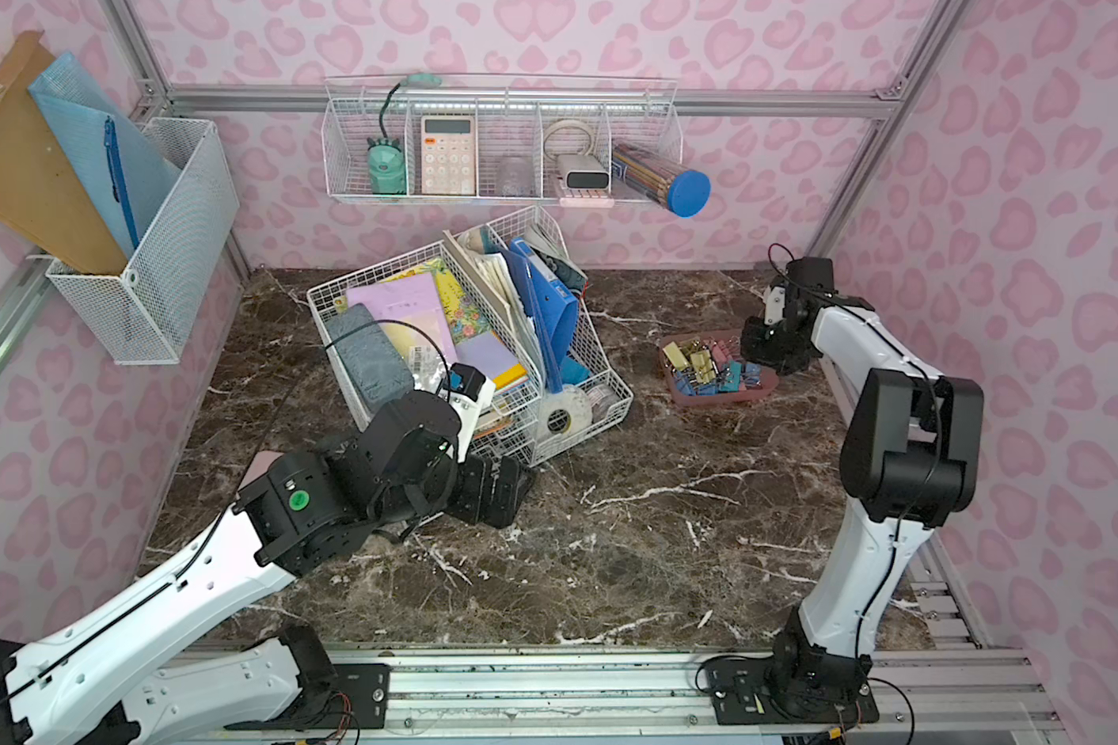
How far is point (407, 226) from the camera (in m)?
1.183
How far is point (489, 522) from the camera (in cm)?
58.0
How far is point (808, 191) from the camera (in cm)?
113.2
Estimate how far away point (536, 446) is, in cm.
89.4
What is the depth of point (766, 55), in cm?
93.5
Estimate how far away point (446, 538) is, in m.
0.883
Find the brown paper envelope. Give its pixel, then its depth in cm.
(31, 179), 69.8 cm
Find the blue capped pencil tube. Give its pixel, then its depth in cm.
(686, 192), 84.7 cm
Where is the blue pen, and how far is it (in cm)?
(120, 190), 68.9 cm
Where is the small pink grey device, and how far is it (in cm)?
(583, 180), 90.8 cm
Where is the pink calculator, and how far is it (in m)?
(447, 142), 0.963 m
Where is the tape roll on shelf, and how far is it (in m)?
(560, 123), 0.972 m
